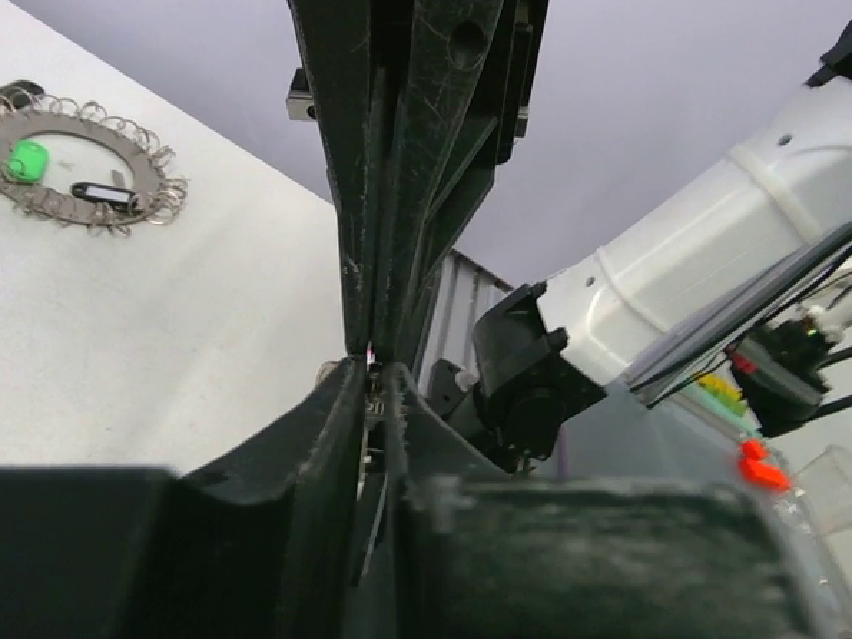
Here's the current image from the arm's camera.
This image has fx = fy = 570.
What is the depth value of the green key at (29, 158), in metres? Just the number.
0.416

The green key at (29, 158) is on the left or the right of the end effector?
left

